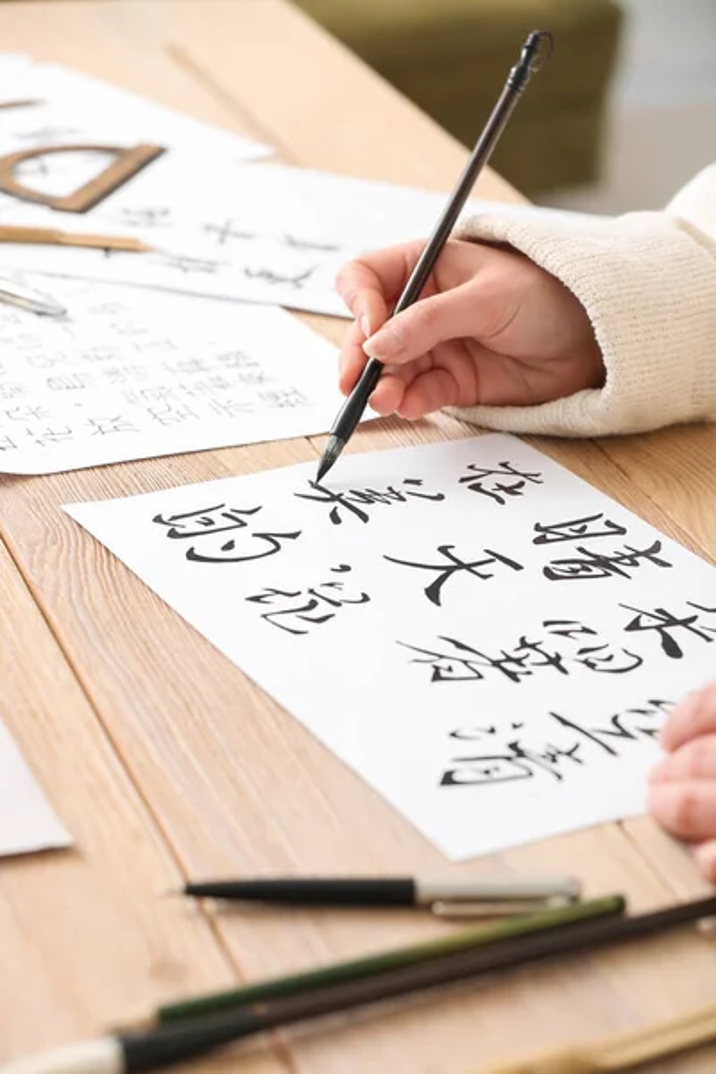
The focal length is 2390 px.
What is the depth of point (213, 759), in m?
0.890
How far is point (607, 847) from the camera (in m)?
0.862
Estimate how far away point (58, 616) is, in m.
0.965
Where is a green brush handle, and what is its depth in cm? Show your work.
Pixel: (392, 960)
Opposite edges: (156, 1017), (622, 903)
Size in pixels = √((622 − 156)² + (1017 − 903)²) = 480 px
True size ≈ 16.0 cm
Distance = focal length × true size / size in pixels = 2390 × 16.0 / 480 = 79.7 cm
